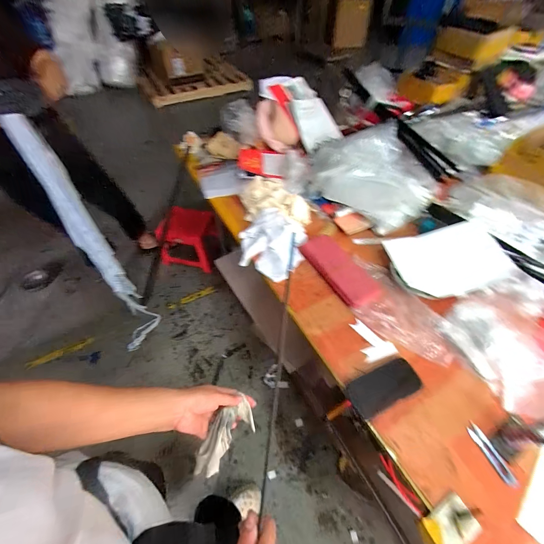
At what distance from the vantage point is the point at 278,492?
100.6cm

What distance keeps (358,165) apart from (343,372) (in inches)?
26.77

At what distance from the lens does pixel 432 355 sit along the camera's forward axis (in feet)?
2.053

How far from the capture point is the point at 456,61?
123.2cm

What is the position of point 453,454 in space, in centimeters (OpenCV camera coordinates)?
(35.6, 35.7, 52.3)

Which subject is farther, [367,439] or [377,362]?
[367,439]

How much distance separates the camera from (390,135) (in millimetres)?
947

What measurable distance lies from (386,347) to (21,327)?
1.802 m

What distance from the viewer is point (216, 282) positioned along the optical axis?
5.085ft

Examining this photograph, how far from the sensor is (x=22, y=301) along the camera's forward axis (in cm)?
148.1

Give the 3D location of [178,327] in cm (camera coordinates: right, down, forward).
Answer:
(-48.9, 28.9, 140.3)

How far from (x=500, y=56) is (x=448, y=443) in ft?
5.522

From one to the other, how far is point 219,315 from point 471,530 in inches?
47.09

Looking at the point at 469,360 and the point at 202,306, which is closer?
the point at 469,360

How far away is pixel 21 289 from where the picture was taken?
1497 mm

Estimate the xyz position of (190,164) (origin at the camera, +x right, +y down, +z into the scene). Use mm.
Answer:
(-339, -447, 1111)

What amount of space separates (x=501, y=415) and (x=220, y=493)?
0.944 metres

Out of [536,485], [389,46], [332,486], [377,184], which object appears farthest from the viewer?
[389,46]

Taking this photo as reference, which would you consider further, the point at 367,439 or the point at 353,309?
the point at 367,439

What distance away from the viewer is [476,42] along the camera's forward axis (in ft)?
3.900

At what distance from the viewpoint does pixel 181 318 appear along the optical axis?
143.9cm

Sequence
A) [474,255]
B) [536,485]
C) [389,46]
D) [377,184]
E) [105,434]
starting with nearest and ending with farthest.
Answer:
[105,434] < [536,485] < [474,255] < [377,184] < [389,46]

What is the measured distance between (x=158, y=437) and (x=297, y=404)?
0.607 meters
